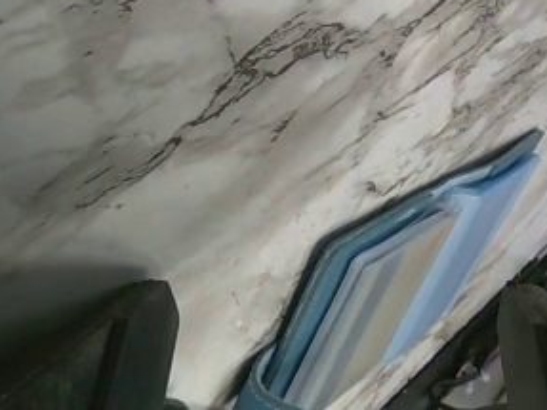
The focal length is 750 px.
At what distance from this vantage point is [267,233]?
0.595 feet

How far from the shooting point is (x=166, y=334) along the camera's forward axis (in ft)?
0.499

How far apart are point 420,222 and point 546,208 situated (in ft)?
0.836

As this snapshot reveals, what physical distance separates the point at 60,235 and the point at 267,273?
0.260 ft

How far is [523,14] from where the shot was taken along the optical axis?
0.717ft

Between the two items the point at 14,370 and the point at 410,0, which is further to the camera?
the point at 410,0

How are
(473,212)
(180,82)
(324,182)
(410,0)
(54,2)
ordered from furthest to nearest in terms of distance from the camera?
(473,212), (324,182), (410,0), (180,82), (54,2)

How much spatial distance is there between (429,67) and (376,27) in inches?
1.52

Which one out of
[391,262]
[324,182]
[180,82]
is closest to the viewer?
[180,82]

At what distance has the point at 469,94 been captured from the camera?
22.8cm

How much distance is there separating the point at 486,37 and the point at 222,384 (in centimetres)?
12.6

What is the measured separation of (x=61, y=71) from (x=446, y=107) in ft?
0.465

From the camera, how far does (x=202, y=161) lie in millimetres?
142

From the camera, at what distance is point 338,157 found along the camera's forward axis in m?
0.185

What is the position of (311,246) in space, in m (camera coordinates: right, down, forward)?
(0.011, 0.012, 0.208)

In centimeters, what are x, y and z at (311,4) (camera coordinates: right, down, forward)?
(0.7, -3.6, 13.6)

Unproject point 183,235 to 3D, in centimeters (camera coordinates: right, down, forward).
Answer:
(-1.8, 0.6, 15.4)

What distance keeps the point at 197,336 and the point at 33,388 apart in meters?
0.095

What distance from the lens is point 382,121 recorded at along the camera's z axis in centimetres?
19.2

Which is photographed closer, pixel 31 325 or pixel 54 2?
pixel 54 2

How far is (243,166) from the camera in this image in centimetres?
15.4

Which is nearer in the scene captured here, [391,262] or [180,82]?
[180,82]

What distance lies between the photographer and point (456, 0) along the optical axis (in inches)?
7.06
